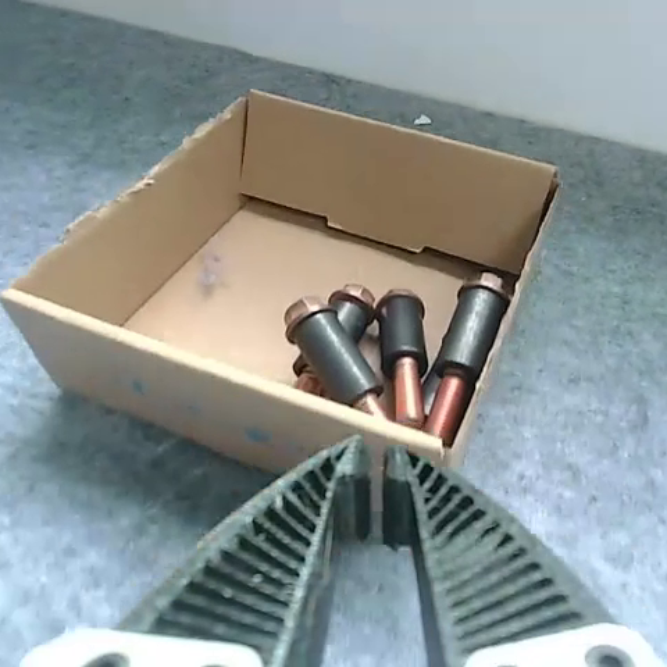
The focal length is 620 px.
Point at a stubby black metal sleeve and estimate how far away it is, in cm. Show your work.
Pixel: (330, 350)
Opposite edges: (316, 373), (357, 346)
Apparent span = sqrt((357 - 316)^2 + (373 - 346)^2) = 49 px
Actual span ≈ 1.7 cm
Distance = focal length * actual span / apparent span = 620 * 1.7 / 49 = 21.5 cm
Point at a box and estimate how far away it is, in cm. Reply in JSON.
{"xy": [289, 200], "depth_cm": 30.3}
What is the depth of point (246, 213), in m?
0.312
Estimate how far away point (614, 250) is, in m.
0.315
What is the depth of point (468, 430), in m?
0.195
